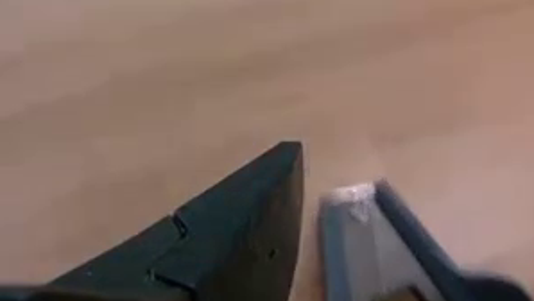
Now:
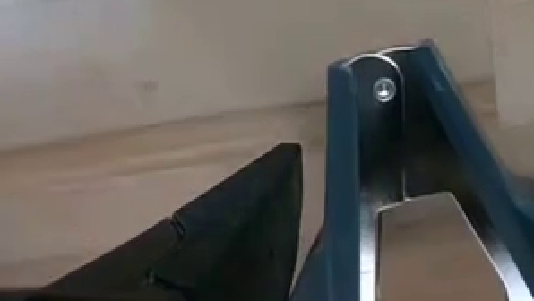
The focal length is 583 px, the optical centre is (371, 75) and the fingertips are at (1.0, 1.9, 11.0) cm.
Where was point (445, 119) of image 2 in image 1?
[405, 229]
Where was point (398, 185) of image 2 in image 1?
[378, 282]
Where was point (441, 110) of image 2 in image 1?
[401, 223]
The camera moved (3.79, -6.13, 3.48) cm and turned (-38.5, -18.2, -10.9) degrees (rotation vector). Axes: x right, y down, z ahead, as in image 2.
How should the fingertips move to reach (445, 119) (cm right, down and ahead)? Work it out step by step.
Match in image 1: (405, 229)
Lens distortion: small
Corrected for the turn = (405, 229) rotated by (38.5, 18.2, 10.9) degrees = (622, -161)
Disparity in y = -161 - 119 = -280 px
Pixels from centre = -161 - 75 = -236 px
Depth = (focal length * move down - pixels from centre * move ahead) / disparity = (583 * (-6.13) - (-236) * 3.48) / (-280) = (-3573.79 - (-821.28)) / (-280) = -2752.51 / (-280) = 9.8 cm
Right of the camera = (x - centre x) * depth / focal length = (445 - 371) * 9.8 / 583 = 1.2 cm
Down from the camera = (y - centre y) * depth / focal length = (119 - 75) * 9.8 / 583 = 0.7 cm
Offset = (right, down, depth) - fingertips = (1.2, 0.7, 9.8) - (1.0, 1.9, 11.0) = (0.2, -1.2, -1.2) cm
Between the fingers? maybe
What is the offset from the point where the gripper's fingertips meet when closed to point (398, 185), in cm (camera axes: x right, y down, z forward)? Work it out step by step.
Match in image 1: (378, 282)
Lens distortion: small
Corrected for the turn = (378, 282) rotated by (38.5, 18.2, 10.9) degrees = (574, -109)
Disparity in y = -109 - 185 = -294 px
Pixels from centre = -109 - 75 = -184 px
Depth = (focal length * move down - pixels from centre * move ahead) / disparity = (583 * (-6.13) - (-184) * 3.48) / (-294) = (-3573.79 - (-640.32)) / (-294) = -2933.47 / (-294) = 10.0 cm
Right of the camera = (x - centre x) * depth / focal length = (398 - 371) * 10.0 / 583 = 0.5 cm
Down from the camera = (y - centre y) * depth / focal length = (185 - 75) * 10.0 / 583 = 1.9 cm
Offset = (right, down, depth) - fingertips = (0.5, 1.9, 10.0) - (1.0, 1.9, 11.0) = (-0.5, 0.0, -1.0) cm
Between the fingers? yes
